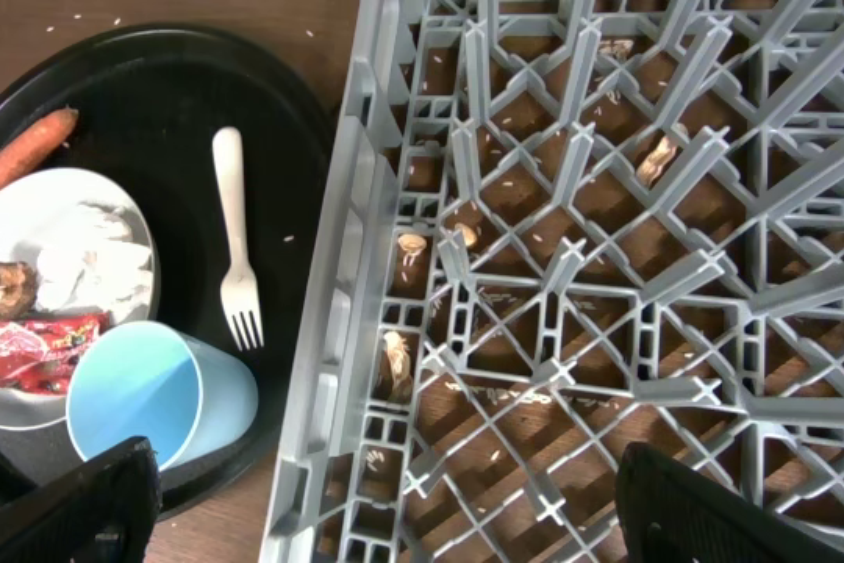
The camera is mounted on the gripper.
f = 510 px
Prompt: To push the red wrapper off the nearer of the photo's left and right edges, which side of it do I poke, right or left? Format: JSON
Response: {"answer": "right"}

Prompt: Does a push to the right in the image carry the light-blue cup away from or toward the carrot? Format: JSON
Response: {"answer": "away from"}

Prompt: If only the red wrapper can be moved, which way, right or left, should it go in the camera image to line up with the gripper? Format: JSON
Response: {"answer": "right"}

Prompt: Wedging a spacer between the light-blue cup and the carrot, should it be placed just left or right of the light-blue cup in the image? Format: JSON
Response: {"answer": "left"}

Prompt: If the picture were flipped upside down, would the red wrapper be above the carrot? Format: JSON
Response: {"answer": "yes"}

